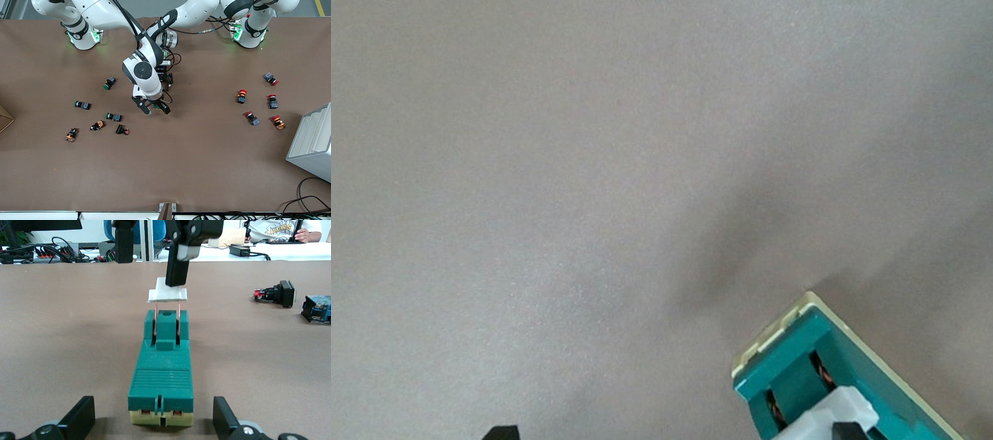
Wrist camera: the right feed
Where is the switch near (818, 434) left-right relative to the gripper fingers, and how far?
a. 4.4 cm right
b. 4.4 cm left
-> a.
